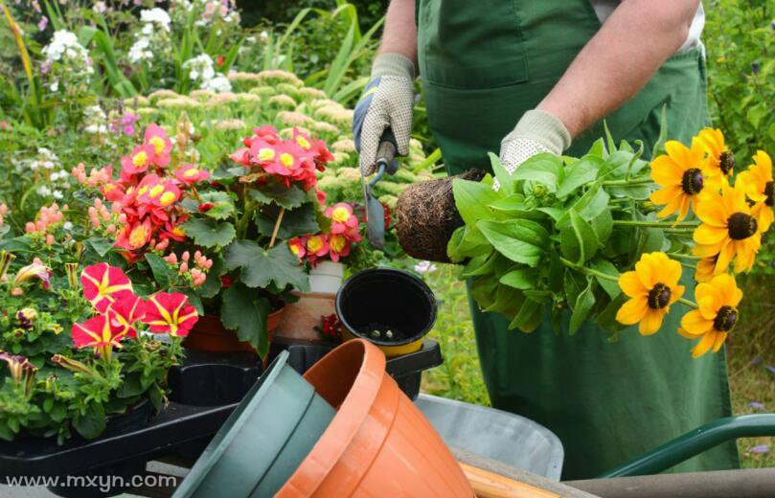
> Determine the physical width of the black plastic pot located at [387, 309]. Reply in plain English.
Roughly 0.14 m.
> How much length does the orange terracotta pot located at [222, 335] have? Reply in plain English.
My estimate is 0.13 m.
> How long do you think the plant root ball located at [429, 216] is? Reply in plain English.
My estimate is 0.13 m.
